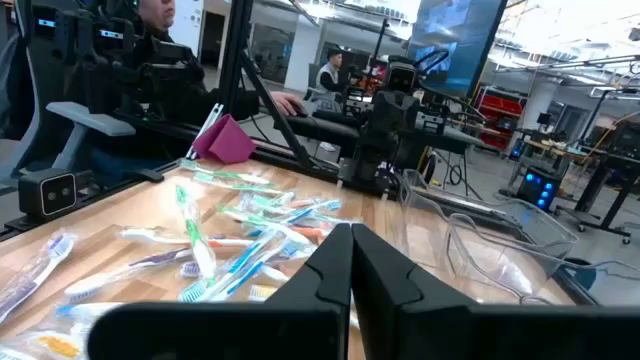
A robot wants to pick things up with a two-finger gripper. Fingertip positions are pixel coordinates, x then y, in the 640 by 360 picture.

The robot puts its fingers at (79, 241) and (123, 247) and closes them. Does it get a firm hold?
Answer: No

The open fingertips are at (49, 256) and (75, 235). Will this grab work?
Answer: No

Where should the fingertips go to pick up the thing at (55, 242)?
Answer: [[31, 249], [82, 255]]

